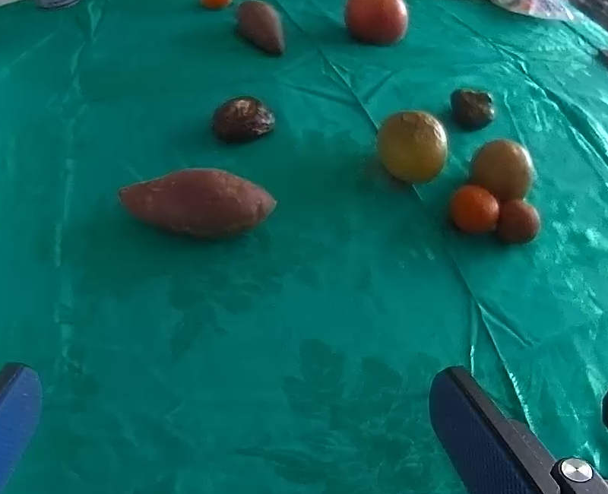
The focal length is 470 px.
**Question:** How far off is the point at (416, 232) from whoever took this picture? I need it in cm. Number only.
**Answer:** 30.2

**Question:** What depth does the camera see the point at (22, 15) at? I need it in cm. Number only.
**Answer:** 45.9

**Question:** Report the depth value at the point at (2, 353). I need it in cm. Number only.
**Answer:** 21.3

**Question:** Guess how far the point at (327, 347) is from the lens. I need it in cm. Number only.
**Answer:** 24.5

